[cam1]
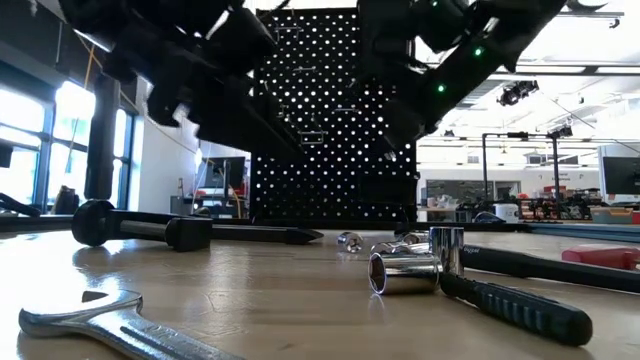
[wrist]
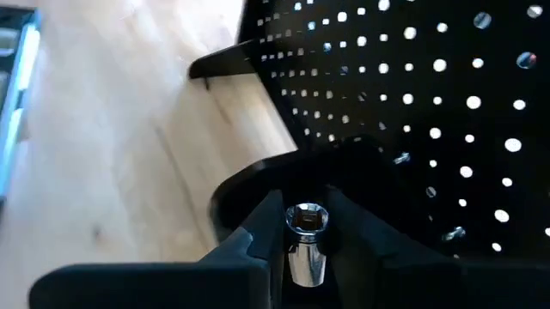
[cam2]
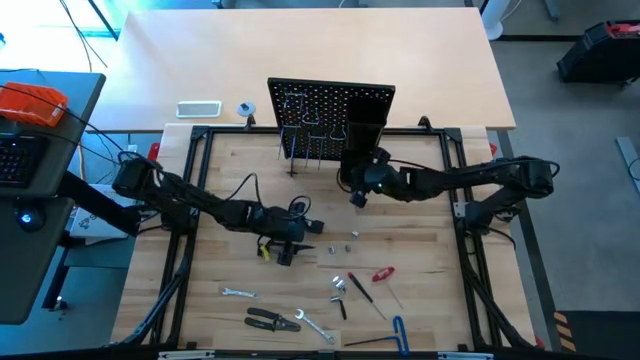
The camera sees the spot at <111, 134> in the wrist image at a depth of 9.3 in.
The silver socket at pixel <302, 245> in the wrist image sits 3.6 in from the camera.
